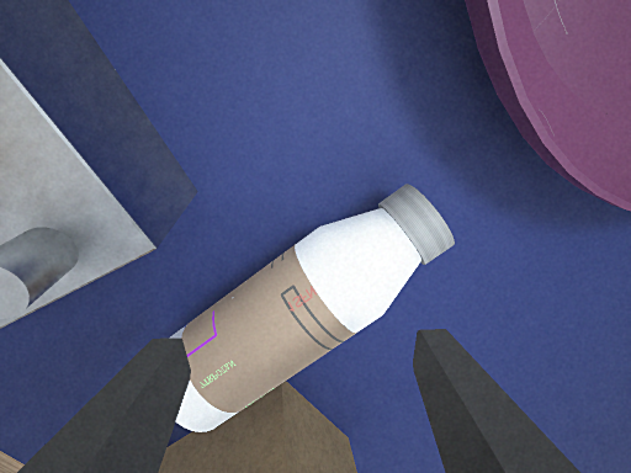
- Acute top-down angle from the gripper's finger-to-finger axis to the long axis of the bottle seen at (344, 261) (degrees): 34°
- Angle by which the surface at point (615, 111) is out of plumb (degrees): 88°
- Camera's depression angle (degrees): 65°
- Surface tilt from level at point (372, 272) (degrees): 26°
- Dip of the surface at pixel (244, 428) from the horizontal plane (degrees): 90°
